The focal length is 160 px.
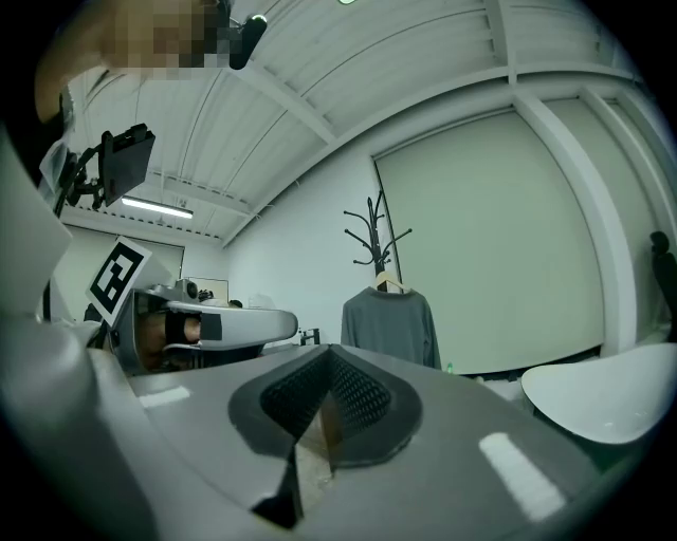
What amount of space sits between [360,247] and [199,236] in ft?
15.484

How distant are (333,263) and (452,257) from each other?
3.576 feet

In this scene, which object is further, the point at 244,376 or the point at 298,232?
the point at 298,232

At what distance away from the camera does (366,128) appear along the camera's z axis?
1331 mm

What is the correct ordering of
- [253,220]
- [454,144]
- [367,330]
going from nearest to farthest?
[367,330], [454,144], [253,220]

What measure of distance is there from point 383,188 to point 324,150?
0.861 meters

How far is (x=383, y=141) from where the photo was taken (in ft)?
4.580

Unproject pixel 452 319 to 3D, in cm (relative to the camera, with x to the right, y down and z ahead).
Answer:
(86.9, 39.0, 104.1)

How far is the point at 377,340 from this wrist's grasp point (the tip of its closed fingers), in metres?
0.660

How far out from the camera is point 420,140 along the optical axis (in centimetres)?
127.7

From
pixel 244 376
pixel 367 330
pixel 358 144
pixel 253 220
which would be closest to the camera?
pixel 244 376

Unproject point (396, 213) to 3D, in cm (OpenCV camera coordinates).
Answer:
(54.1, -51.3, 140.5)

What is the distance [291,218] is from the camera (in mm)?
2226

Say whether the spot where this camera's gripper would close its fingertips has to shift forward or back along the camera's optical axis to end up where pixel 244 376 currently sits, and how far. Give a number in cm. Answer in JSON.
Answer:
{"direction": "back", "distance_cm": 4.7}

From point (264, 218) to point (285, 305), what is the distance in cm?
173.2

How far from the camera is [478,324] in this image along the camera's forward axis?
0.916 meters

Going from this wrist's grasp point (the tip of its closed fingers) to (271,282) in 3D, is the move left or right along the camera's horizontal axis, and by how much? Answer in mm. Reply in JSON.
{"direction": "left", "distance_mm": 1055}

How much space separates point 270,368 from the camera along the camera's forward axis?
0.069m

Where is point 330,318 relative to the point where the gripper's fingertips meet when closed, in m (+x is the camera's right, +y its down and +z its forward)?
(-0.073, 0.465, 1.505)

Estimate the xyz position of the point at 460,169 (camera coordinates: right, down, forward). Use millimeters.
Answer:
(1065, -865, 1058)

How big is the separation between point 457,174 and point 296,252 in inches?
77.11

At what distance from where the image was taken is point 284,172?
218.3cm

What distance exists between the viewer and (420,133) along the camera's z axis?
124.5 cm

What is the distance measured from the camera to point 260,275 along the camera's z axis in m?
2.664

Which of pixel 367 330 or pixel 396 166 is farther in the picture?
pixel 396 166

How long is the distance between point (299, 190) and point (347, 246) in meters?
1.281

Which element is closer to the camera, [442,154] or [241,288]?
[442,154]
